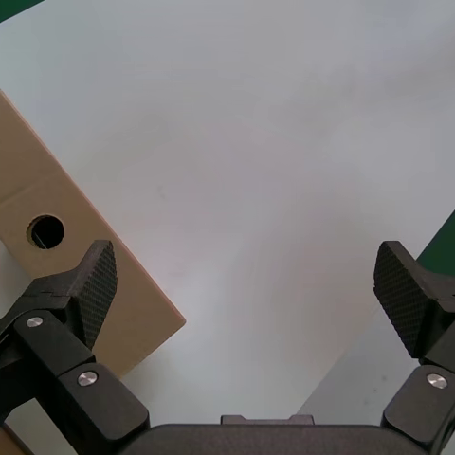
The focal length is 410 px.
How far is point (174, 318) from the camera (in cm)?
24.3
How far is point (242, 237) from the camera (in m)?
0.54
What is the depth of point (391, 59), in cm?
67.1
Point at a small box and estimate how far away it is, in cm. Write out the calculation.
Pixel: (37, 237)
Endpoints: (14, 256), (86, 198)
Size in pixels = sqrt((86 - 14)^2 + (256 - 198)^2) = 92 px
Physical size: about 5.1 cm
Depth = focal length * physical size / size in pixels = 410 * 5.1 / 92 = 22.7 cm
